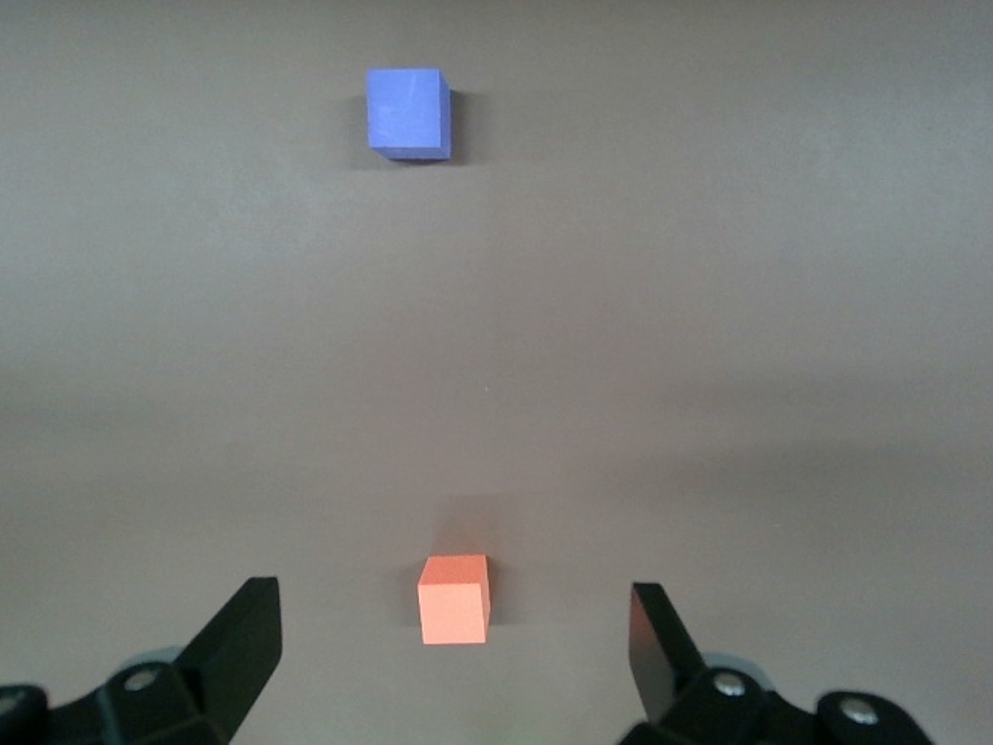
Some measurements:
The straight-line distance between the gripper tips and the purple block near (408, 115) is 17.0 inches.
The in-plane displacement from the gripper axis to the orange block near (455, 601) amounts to 1.1 inches left and 8.0 inches down.
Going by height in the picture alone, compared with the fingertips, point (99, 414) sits higher.
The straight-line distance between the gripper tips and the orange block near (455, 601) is 17.2 inches.
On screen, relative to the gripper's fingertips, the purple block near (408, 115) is higher.
